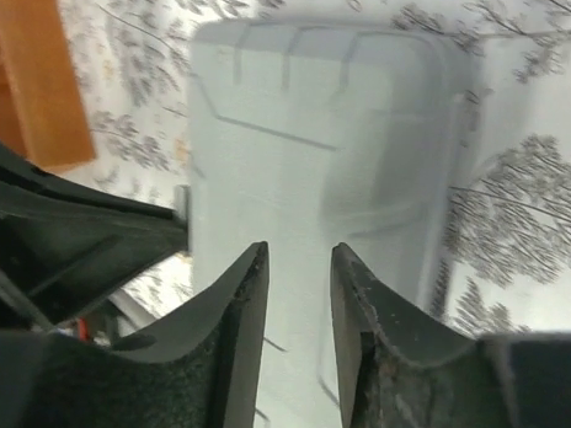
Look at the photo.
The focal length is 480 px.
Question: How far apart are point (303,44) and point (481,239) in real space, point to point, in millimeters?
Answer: About 100 mm.

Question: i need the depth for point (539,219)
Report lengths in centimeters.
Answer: Close to 16.8 cm.

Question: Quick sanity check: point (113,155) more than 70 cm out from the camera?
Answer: no

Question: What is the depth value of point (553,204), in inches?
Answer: It's about 6.4 in away.

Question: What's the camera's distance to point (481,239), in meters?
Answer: Point (481,239) sits about 0.184 m away.

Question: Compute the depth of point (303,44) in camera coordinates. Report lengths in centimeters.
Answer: About 16.0 cm.

